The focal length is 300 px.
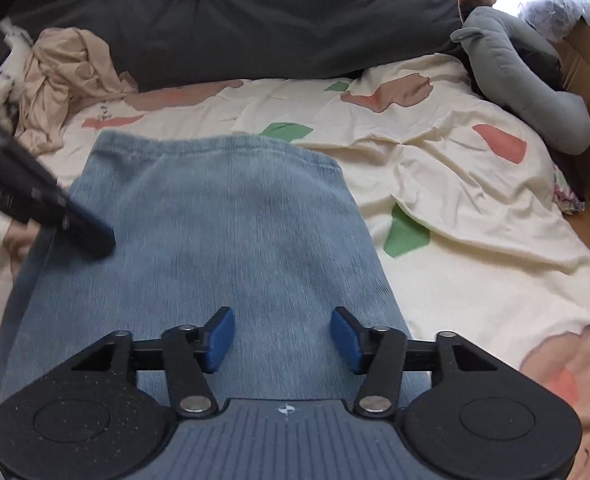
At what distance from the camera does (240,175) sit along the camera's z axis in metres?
0.21

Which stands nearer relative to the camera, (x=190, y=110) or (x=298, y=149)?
(x=298, y=149)

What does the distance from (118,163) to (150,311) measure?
12.2 cm

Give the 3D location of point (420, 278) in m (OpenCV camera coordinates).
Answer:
(0.097, 0.030, 0.218)

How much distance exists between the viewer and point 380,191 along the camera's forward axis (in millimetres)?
279

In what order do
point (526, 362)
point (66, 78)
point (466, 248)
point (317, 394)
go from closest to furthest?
point (317, 394) → point (526, 362) → point (466, 248) → point (66, 78)

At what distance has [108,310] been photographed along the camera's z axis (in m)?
0.15

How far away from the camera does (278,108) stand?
0.38 metres

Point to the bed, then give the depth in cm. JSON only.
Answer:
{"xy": [455, 195], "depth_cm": 27.8}

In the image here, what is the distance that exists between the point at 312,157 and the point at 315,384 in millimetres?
177

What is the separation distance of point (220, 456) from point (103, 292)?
155 mm

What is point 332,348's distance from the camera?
0.15 m

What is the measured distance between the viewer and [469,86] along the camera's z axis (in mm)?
406

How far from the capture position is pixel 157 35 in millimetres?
408

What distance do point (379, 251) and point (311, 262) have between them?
0.08 metres

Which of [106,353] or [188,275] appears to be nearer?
[106,353]

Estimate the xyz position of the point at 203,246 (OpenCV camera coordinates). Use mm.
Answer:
(-55, 4, 177)

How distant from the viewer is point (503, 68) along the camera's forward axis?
30.9 centimetres
